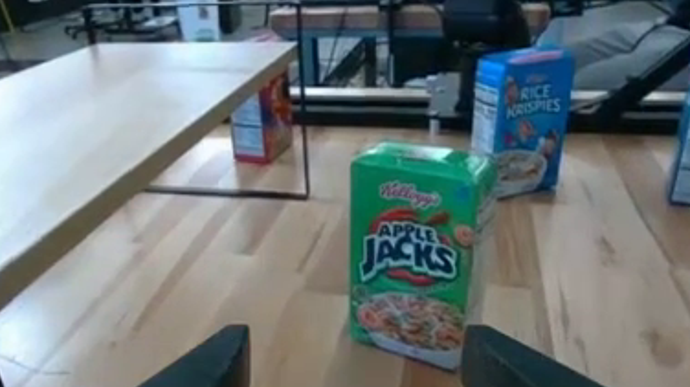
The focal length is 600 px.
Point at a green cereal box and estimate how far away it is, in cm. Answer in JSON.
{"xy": [422, 187], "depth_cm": 30.7}
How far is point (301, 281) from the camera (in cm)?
44.8
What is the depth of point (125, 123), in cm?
32.7
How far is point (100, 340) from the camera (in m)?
0.398
